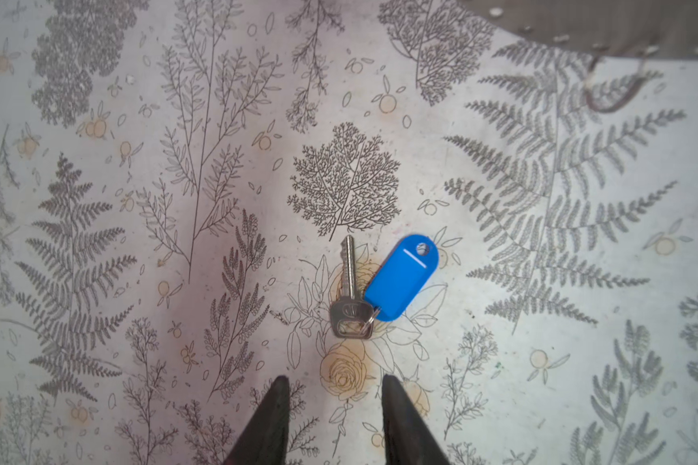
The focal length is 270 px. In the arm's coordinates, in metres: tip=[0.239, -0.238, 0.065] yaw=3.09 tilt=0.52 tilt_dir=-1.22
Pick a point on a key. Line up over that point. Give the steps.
Key: at (350, 310)
Where the gripper would land: (357, 334)
Error right in the image ≈ -0.004 m
Error up in the image ≈ 0.012 m
Image right, in the arm's axes = (cos(yaw), sin(yaw)) = (cos(3.09), sin(3.09)) = (-0.999, 0.052)
Image up, in the arm's axes = (-sin(yaw), cos(yaw)) = (-0.052, -0.999)
Move = error right × image right + error up × image up = -0.004 × (-0.999, 0.052) + 0.012 × (-0.052, -0.999) = (0.003, -0.012) m
New position = tip + move = (0.239, -0.238) + (0.003, -0.012) = (0.242, -0.250) m
Length of the move = √(0.003² + (-0.012)²) = 0.012 m
Already lined up (within 0.02 m)? 0.012 < 0.02, so yes
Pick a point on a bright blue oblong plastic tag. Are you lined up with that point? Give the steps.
Bright blue oblong plastic tag: at (404, 273)
Where the gripper would land: (357, 334)
Error right in the image ≈ 0.025 m
Error up in the image ≈ 0.031 m
Image right, in the arm's axes = (cos(yaw), sin(yaw)) = (cos(3.09), sin(3.09)) = (-0.999, 0.052)
Image up, in the arm's axes = (-sin(yaw), cos(yaw)) = (-0.052, -0.999)
Move = error right × image right + error up × image up = 0.025 × (-0.999, 0.052) + 0.031 × (-0.052, -0.999) = (-0.027, -0.030) m
New position = tip + move = (0.239, -0.238) + (-0.027, -0.030) = (0.212, -0.268) m
Length of the move = √((-0.027)² + (-0.030)²) = 0.040 m
Lined up (within 0.02 m)? 0.040 ≥ 0.02, so no
